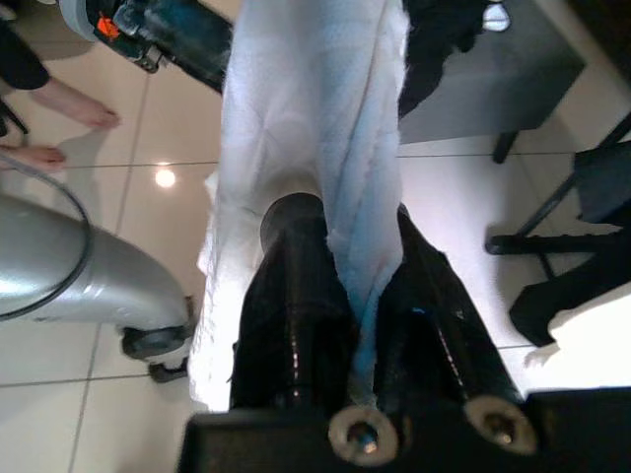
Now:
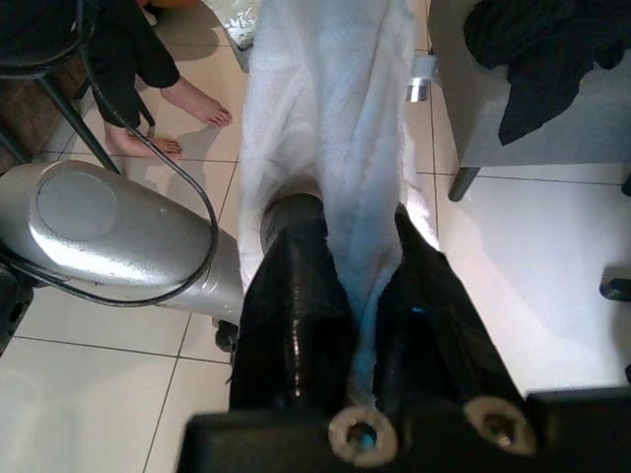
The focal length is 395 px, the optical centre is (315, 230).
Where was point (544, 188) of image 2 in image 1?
[431, 163]
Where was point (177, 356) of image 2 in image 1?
[88, 378]
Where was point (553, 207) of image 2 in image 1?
[440, 179]
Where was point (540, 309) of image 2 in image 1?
hidden
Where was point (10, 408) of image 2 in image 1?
out of view
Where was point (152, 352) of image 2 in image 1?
[58, 379]
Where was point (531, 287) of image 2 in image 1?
hidden
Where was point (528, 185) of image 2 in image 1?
[417, 162]
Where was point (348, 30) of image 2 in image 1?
moved
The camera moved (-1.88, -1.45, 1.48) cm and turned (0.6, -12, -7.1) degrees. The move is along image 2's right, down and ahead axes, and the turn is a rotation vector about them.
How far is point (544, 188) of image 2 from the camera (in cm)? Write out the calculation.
In image 1: (431, 163)
Lens distortion: small
Corrected for the turn = (431, 163) rotated by (-0.6, 12, 7.1) degrees = (536, 183)
Shift in x = 536 - 544 = -8 px, too small to triangulate
Depth by eye ≈ 101.6 cm
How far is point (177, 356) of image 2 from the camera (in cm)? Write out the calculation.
In image 1: (88, 378)
Lens distortion: small
Corrected for the turn = (88, 378) rotated by (-0.6, 12, 7.1) degrees = (172, 347)
Shift in y = 347 - 356 = -9 px, too small to triangulate
Depth by eye ≈ 86.9 cm
